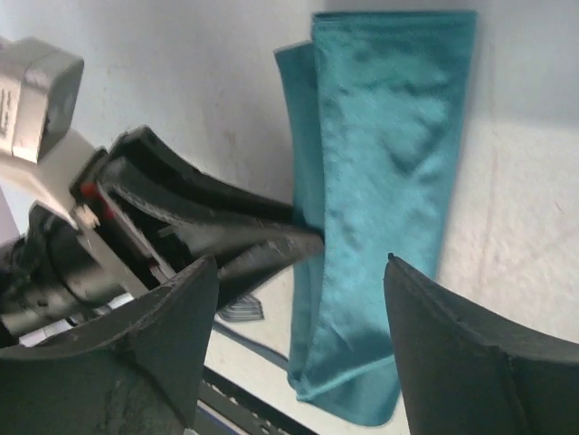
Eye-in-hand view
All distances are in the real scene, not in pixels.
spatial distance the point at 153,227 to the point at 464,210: 15.7cm
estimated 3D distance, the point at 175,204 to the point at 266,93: 9.0cm
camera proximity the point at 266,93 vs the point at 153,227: the point at 153,227
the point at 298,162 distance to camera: 22.0cm
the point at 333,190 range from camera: 21.1cm
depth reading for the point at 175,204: 19.8cm
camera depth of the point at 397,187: 19.6cm
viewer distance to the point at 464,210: 19.2cm
